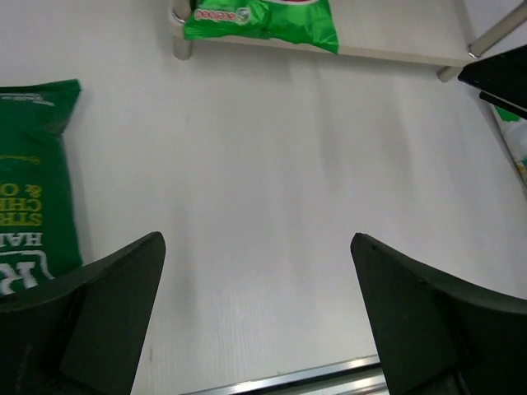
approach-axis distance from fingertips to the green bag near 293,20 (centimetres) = 31.1
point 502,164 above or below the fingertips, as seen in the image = above
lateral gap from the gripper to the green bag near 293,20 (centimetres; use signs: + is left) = -3.3
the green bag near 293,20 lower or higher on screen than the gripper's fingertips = higher
